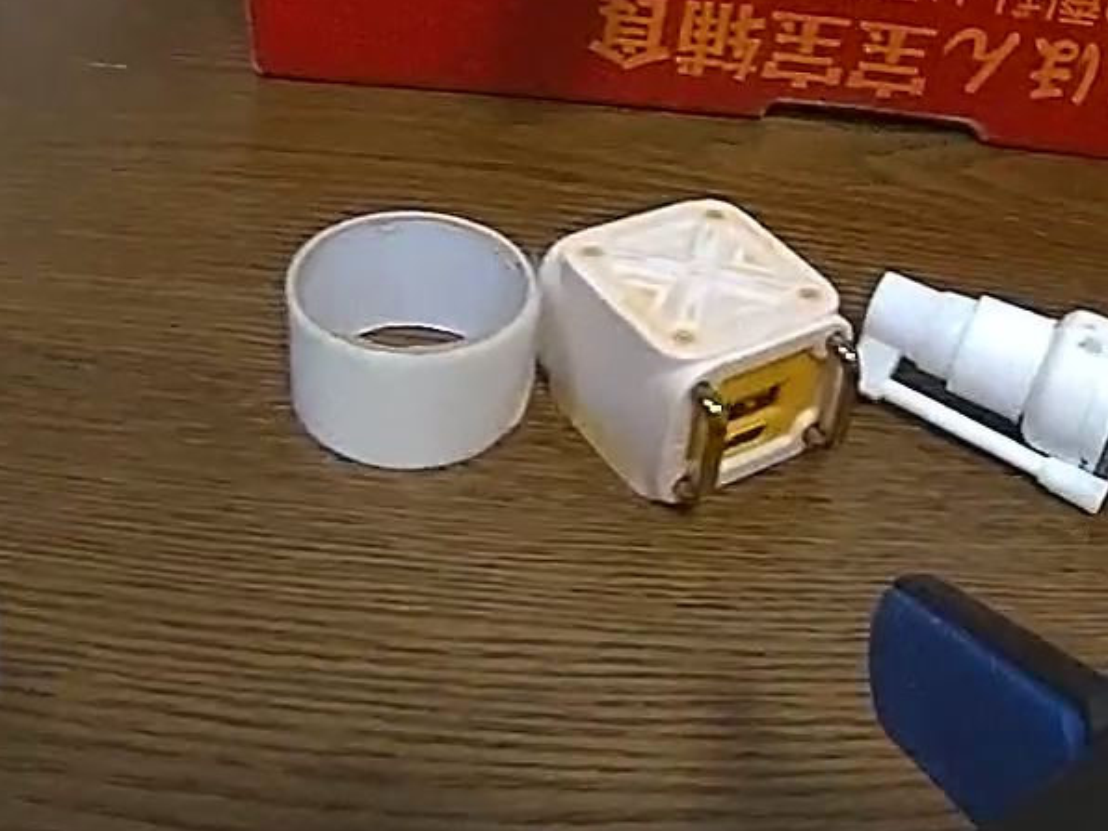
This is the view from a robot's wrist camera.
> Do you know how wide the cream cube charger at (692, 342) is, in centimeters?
I'd estimate 5.2 centimeters.
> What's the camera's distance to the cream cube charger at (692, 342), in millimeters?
221 millimeters, roughly.
